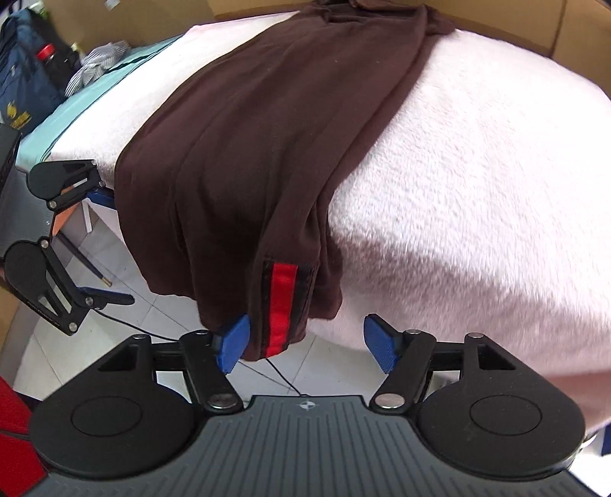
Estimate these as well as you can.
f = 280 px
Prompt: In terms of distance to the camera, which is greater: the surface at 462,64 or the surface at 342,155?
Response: the surface at 462,64

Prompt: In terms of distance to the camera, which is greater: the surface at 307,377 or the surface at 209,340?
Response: the surface at 307,377

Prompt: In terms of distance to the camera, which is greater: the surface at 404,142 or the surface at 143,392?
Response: the surface at 404,142

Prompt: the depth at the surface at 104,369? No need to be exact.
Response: 6 cm

